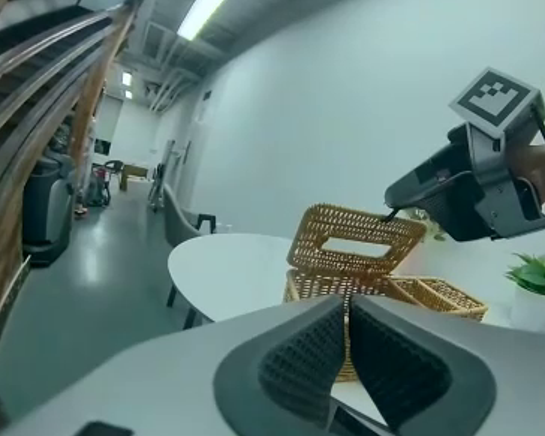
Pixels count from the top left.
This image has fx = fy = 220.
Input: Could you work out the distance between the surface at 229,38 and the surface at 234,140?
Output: Approximately 203.2cm.
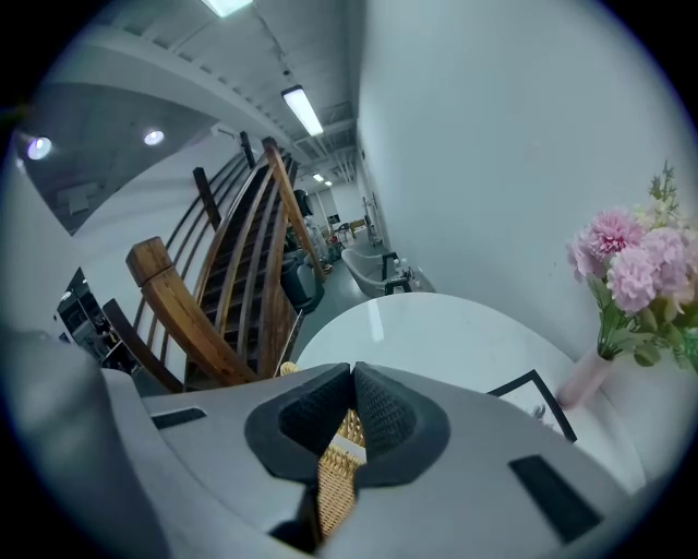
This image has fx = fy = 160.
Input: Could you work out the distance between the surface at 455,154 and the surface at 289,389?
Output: Approximately 70.7cm.
